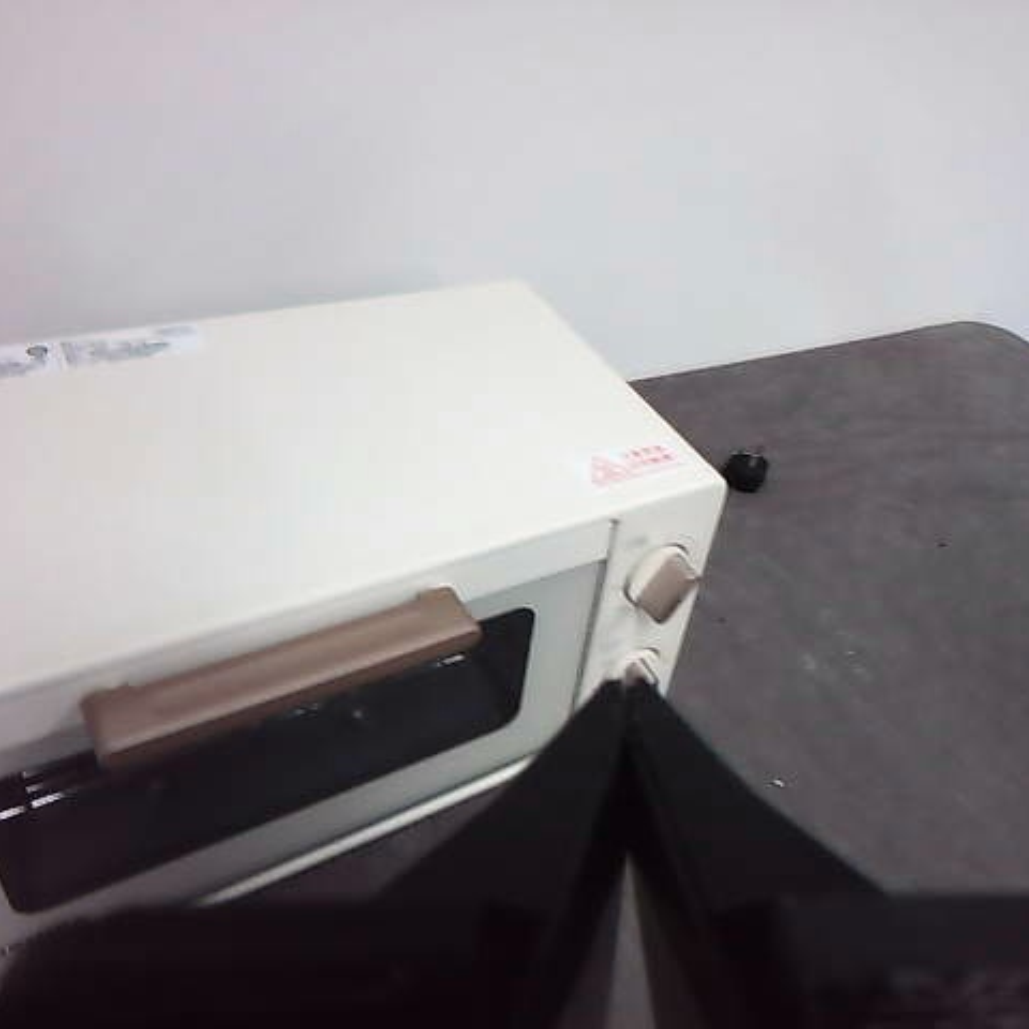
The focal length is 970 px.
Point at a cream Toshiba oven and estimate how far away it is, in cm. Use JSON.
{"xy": [281, 573], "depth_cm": 36.7}
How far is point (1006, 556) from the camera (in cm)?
78.9
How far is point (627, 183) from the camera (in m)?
0.764
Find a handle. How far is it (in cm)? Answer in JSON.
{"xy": [140, 723], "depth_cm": 32.3}
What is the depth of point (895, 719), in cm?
63.6
